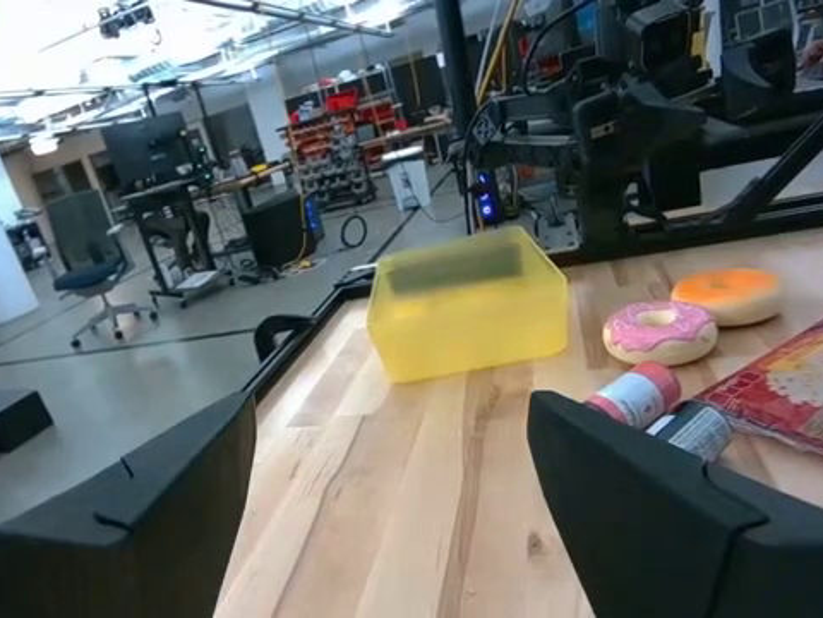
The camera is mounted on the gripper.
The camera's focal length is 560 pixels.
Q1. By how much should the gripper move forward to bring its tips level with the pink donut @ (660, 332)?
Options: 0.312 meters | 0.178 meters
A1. 0.312 meters

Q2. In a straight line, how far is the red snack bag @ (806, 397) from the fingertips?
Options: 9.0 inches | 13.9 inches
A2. 13.9 inches

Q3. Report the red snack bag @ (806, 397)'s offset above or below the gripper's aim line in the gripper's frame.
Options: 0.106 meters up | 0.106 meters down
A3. 0.106 meters down

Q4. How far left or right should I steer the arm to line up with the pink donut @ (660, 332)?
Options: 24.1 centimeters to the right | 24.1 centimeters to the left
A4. 24.1 centimeters to the right

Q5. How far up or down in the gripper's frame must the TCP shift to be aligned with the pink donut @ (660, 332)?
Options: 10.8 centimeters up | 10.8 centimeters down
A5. 10.8 centimeters down

